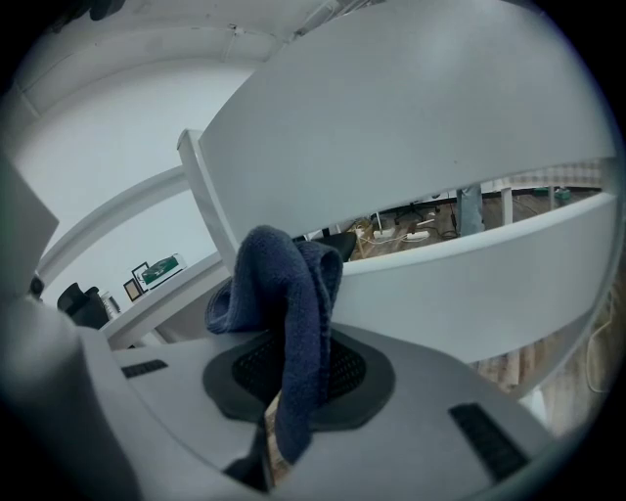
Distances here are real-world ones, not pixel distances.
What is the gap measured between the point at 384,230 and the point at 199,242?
1.974 meters

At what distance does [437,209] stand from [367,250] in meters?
1.271

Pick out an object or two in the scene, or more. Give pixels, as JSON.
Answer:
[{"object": "dark blue cloth", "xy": [286, 294]}]

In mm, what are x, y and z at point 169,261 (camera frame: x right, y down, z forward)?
(-495, 39, 423)

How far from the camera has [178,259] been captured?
45.4 cm

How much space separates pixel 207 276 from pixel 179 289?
0.071 metres

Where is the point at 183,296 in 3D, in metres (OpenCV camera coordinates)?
(-0.280, 0.102, 0.273)

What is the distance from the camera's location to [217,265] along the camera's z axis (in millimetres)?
322

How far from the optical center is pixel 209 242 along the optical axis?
1.124 m

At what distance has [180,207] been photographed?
0.967 meters

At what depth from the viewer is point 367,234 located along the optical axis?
1804 millimetres

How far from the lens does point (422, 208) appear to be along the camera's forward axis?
6.192 ft

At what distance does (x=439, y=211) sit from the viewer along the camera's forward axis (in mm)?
1560

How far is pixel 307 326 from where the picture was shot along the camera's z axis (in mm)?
50
